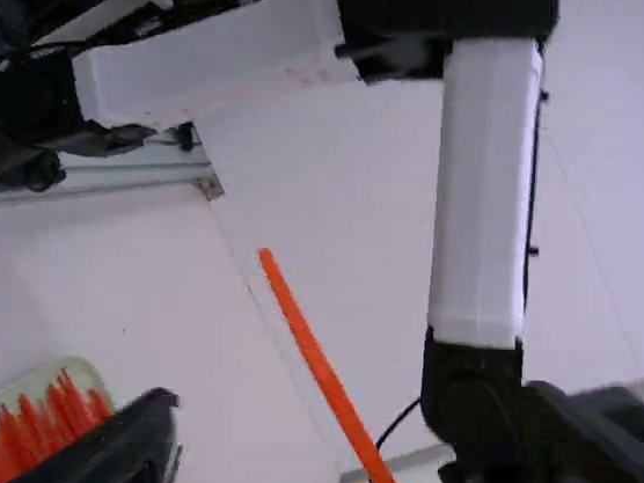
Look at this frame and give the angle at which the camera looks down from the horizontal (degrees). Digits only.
15

